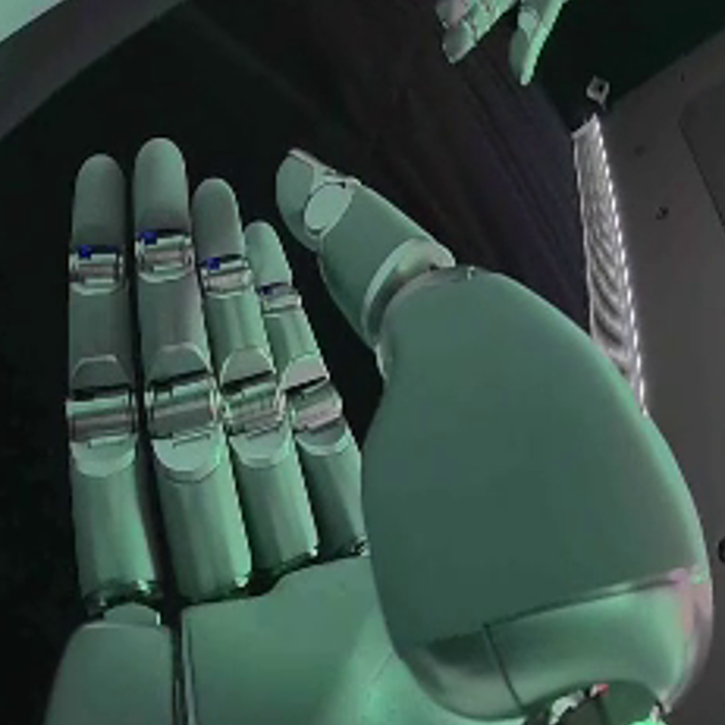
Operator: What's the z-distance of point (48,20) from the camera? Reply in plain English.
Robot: 0.19 m from the camera.
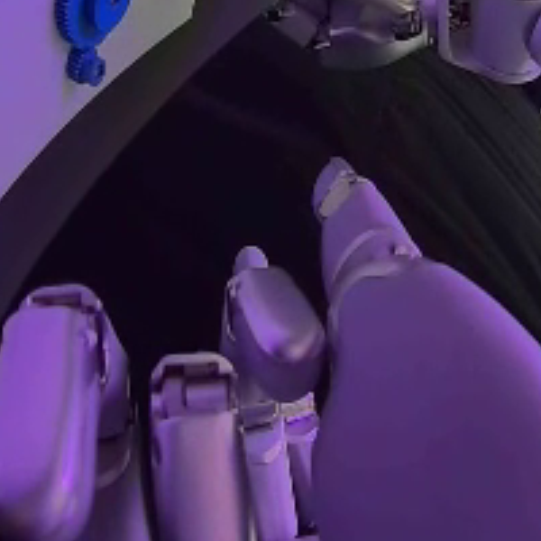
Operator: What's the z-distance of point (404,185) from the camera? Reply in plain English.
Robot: 1.05 m from the camera.
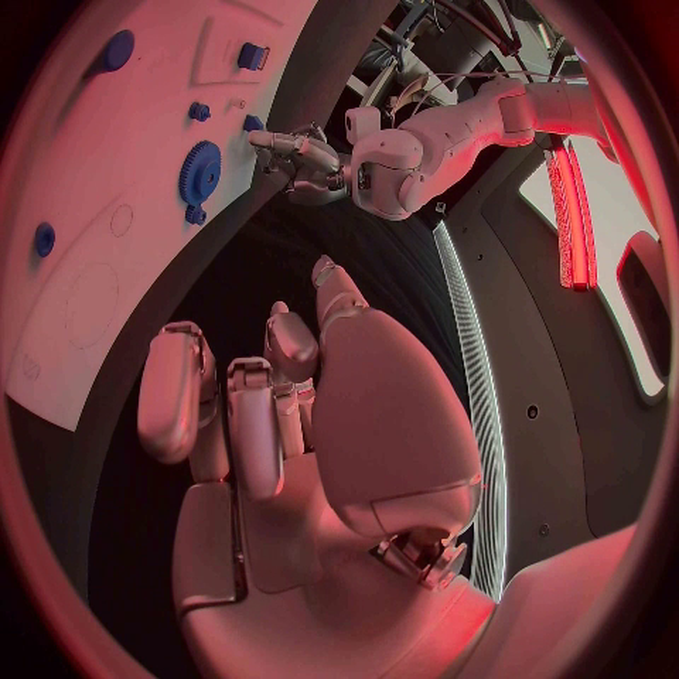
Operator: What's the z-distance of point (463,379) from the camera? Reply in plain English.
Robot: 1.42 m from the camera.
